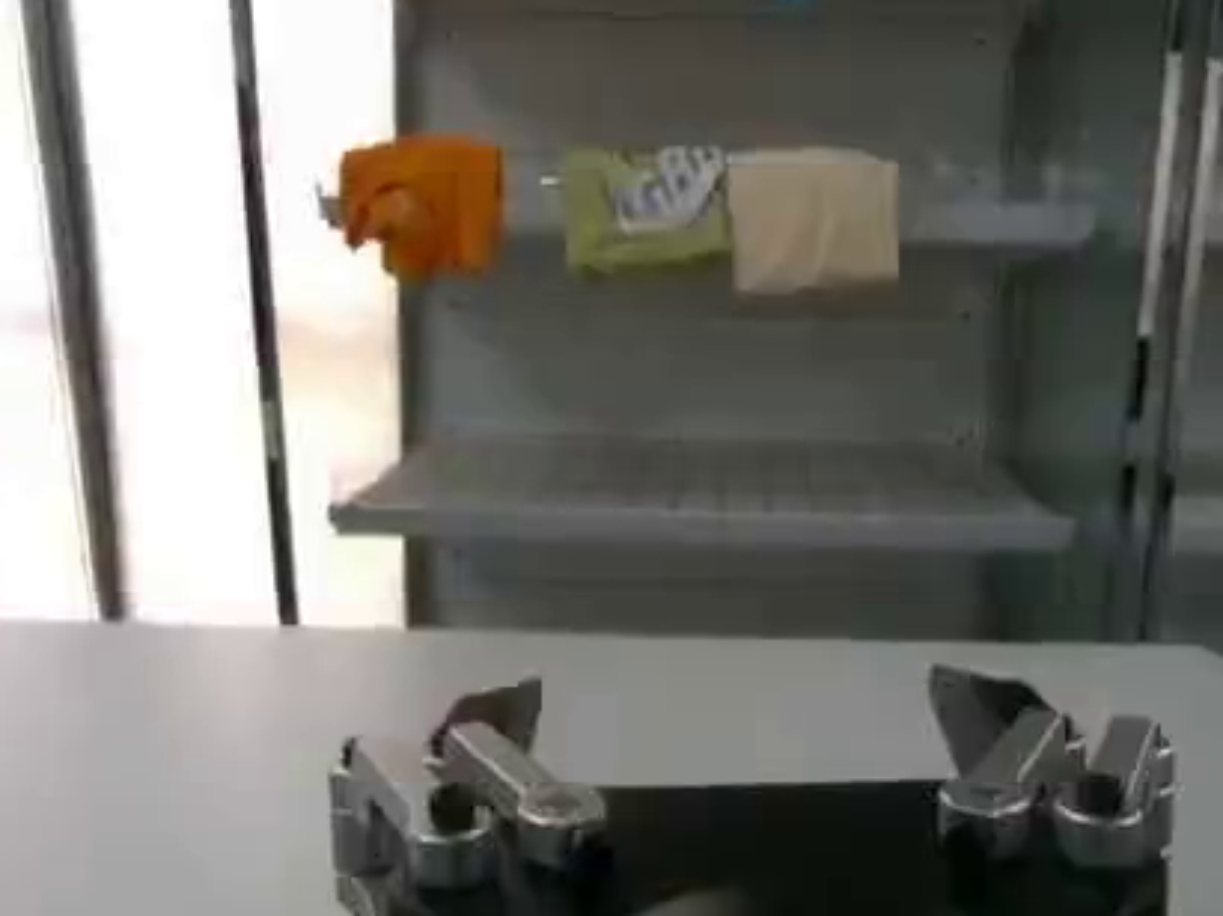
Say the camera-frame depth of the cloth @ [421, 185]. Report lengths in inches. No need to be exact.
43

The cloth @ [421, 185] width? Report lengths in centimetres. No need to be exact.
19

